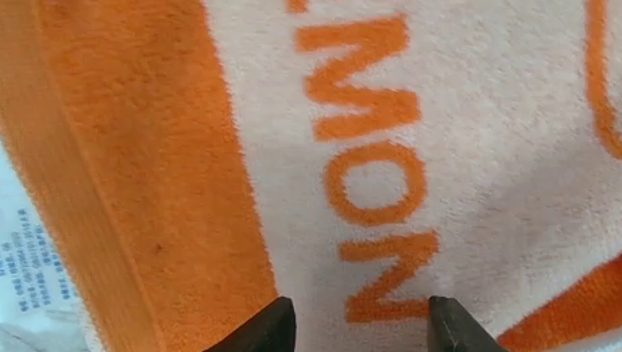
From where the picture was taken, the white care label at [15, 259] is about 164mm away.
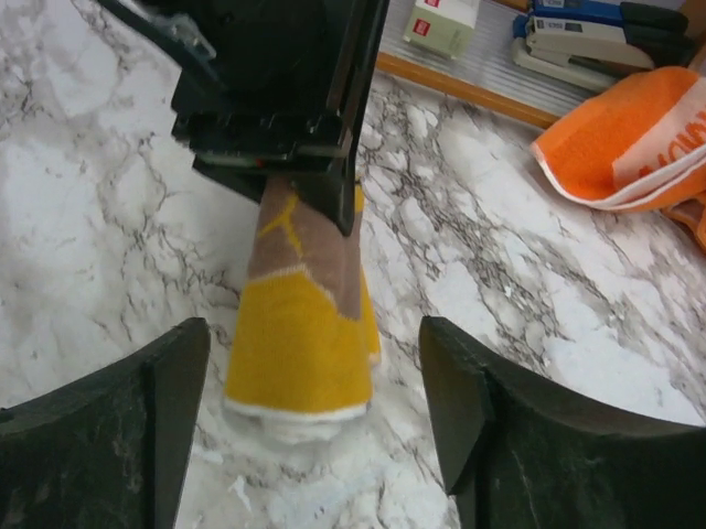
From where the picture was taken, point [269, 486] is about 250mm away.
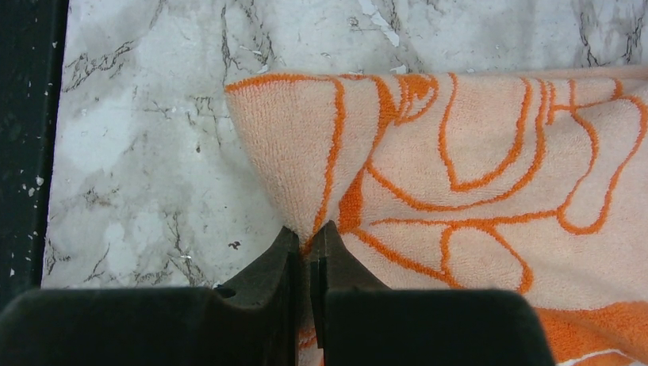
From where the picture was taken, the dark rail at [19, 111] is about 168mm away.
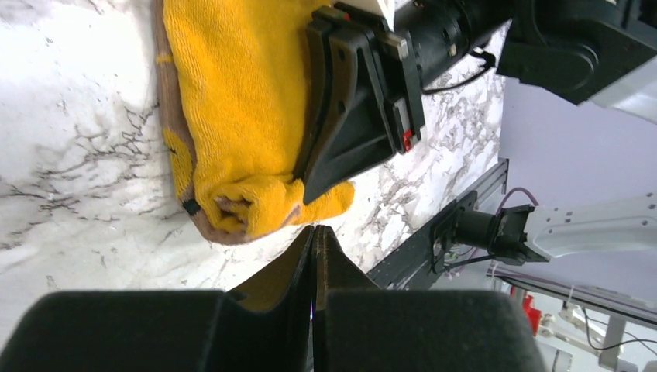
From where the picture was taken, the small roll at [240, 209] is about 195mm away.
